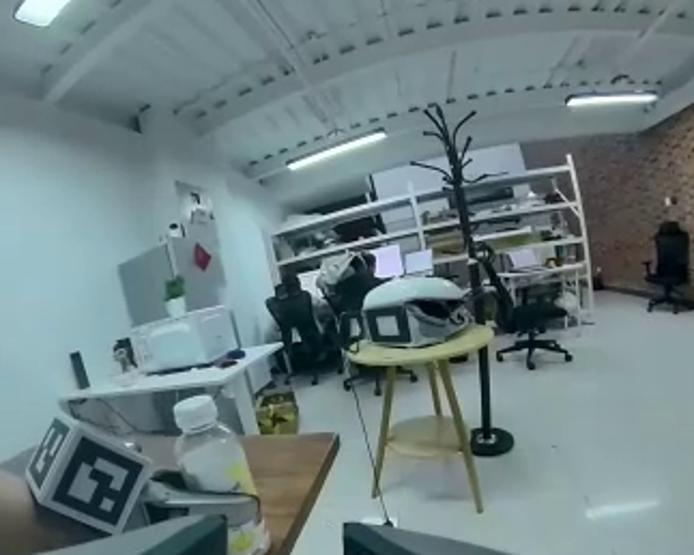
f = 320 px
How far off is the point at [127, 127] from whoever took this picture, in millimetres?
2365 mm
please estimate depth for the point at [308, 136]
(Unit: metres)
4.231 m
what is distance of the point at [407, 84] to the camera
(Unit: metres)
3.499 m
